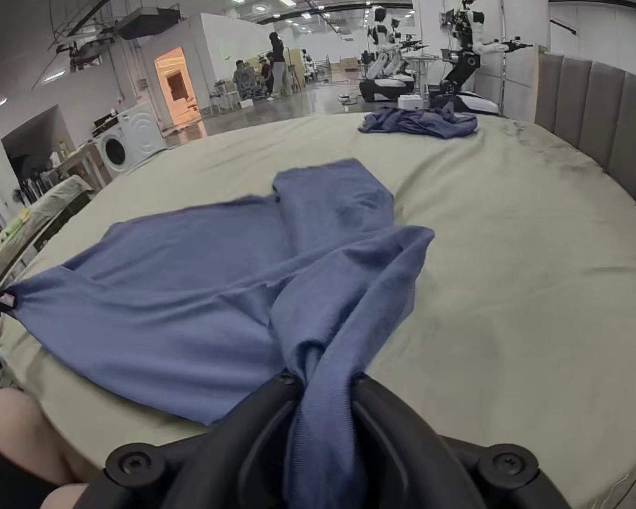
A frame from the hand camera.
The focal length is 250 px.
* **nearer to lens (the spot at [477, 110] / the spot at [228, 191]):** The spot at [228, 191]
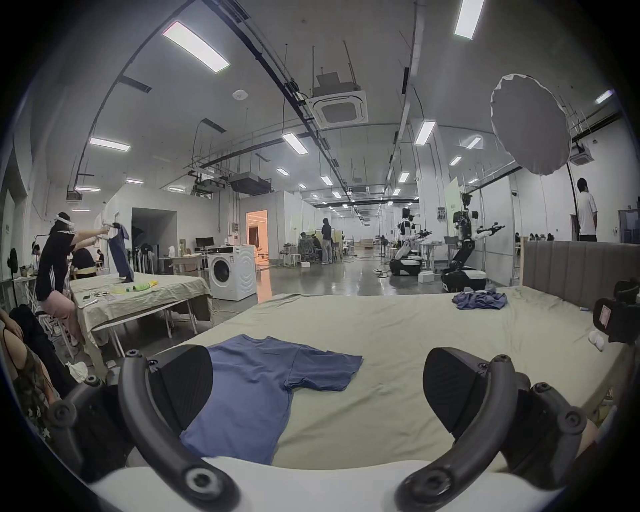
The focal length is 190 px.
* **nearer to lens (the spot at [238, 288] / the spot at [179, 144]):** The spot at [238, 288]
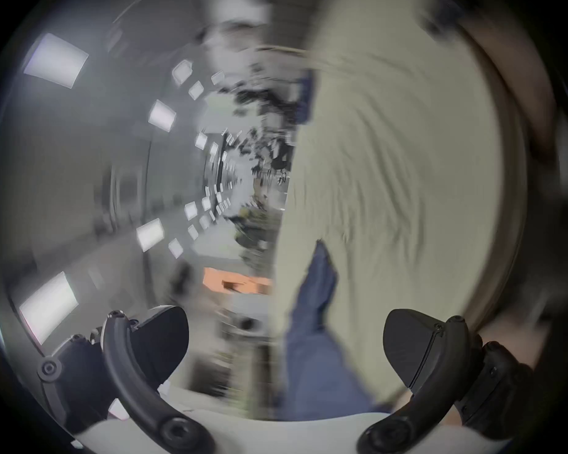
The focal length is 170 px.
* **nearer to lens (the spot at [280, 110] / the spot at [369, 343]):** The spot at [369, 343]
